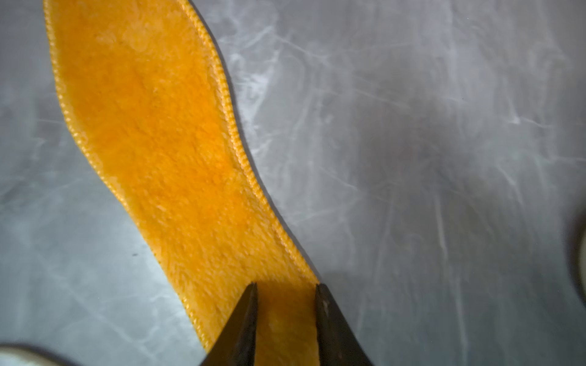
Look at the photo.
Straight-line range from the fingertips to the fuzzy orange insole: 11.7 cm.
